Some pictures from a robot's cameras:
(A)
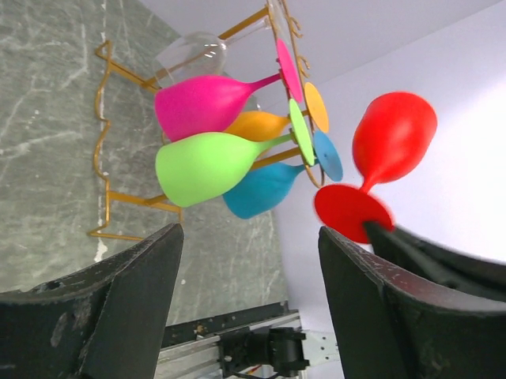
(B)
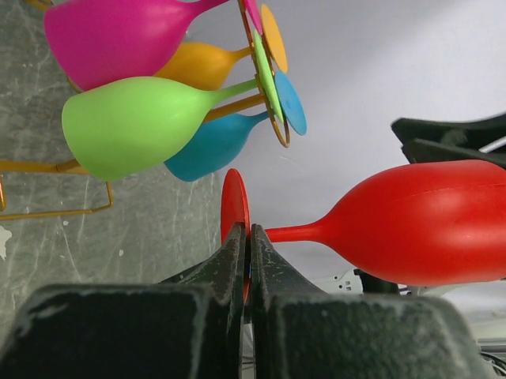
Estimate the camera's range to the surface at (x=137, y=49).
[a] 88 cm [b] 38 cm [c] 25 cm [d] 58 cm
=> c
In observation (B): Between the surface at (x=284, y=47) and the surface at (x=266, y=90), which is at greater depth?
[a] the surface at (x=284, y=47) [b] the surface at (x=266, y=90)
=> a
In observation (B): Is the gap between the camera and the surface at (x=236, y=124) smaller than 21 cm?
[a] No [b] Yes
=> a
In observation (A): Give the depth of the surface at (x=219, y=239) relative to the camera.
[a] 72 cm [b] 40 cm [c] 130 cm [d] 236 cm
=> a
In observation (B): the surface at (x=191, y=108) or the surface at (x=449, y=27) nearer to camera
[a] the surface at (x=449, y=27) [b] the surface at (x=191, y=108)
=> b
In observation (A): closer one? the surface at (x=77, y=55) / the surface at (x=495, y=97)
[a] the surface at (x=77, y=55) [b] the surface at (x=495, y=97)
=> a
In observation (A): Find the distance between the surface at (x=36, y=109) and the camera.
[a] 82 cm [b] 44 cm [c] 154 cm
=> b
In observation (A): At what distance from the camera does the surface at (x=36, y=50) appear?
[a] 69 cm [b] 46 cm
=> b
